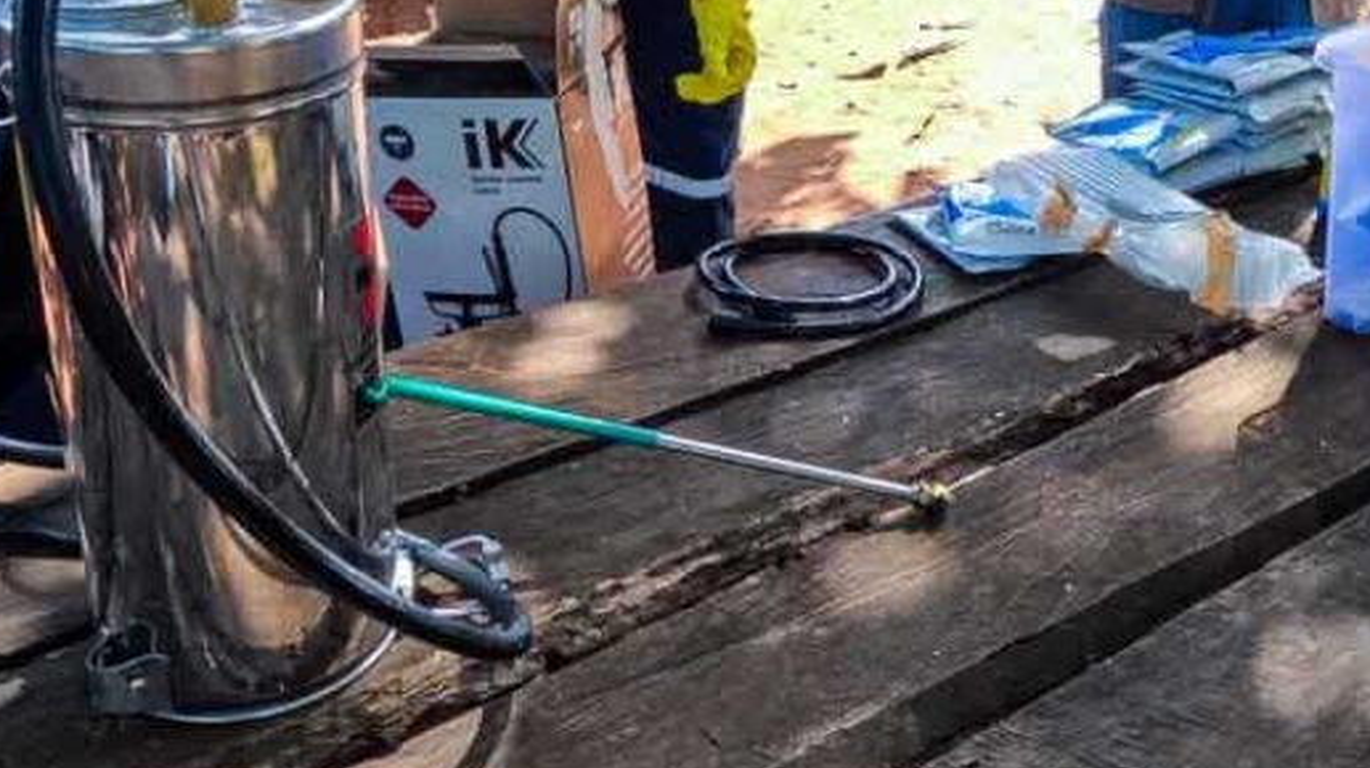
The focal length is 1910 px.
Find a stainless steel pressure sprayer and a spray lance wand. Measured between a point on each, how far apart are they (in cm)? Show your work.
Stainless steel pressure sprayer: at (229, 266), depth ≈ 108.0 cm
Spray lance wand: at (650, 438), depth ≈ 142.4 cm
Offset in the image plane ≈ 24.1 cm
Depth offset = 142.4 - 108.0 = 34.4 cm
Total distance = √(offset in the image plane² + depth offset²) = √(24.1² + 34.4²) = 42.0 cm
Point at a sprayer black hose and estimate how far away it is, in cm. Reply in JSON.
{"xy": [112, 303], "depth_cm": 96.0}
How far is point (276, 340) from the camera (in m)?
1.110
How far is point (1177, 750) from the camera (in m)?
1.146
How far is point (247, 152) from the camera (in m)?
1.063
